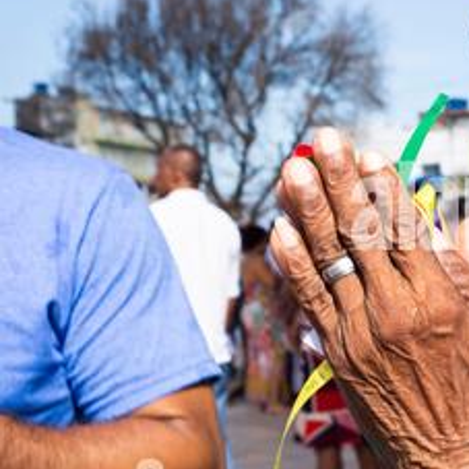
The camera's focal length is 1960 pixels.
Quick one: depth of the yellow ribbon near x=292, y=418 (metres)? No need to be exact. 1.22 metres
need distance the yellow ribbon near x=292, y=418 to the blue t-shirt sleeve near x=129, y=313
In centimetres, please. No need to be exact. 35 centimetres
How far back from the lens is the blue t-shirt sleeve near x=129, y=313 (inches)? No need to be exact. 60 inches
